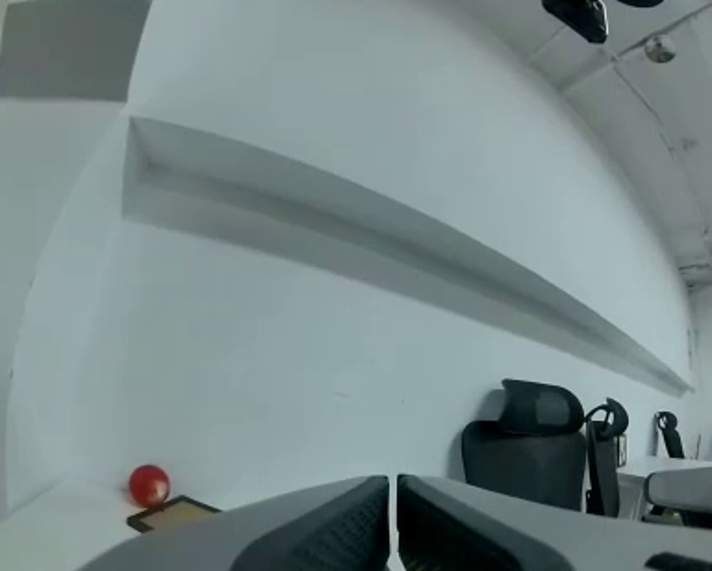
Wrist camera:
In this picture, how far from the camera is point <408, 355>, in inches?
The distance from the camera to point <408, 355> is 30.0 inches.
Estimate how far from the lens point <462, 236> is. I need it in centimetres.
Looking through the camera, point <462, 236> is about 75.3 centimetres away.
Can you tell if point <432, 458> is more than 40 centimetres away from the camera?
yes
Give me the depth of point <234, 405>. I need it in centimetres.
In this image, the depth of point <234, 405> is roughly 57.0 centimetres.
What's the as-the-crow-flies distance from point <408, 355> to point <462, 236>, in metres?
Point <462, 236> lies at a distance from point <408, 355> of about 0.369 metres.
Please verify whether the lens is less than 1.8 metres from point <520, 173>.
yes
